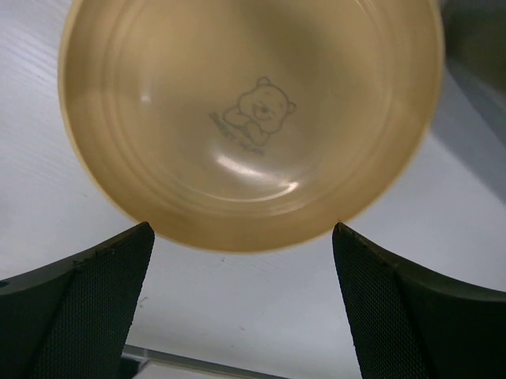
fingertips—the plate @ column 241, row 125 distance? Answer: 0.071 m
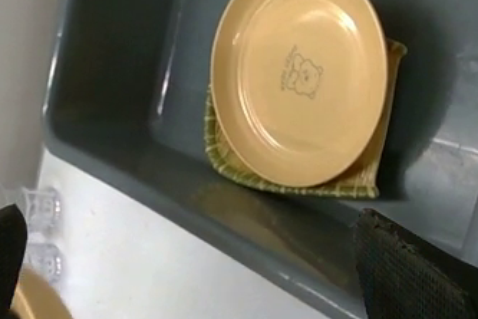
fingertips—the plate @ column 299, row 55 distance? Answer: 0.376 m
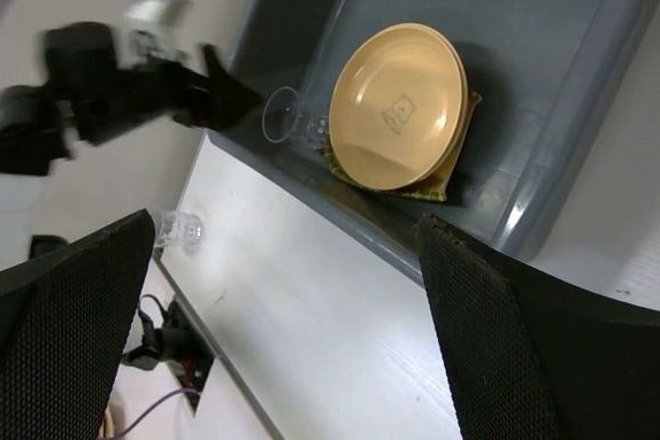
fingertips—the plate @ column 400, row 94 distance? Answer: 0.439 m
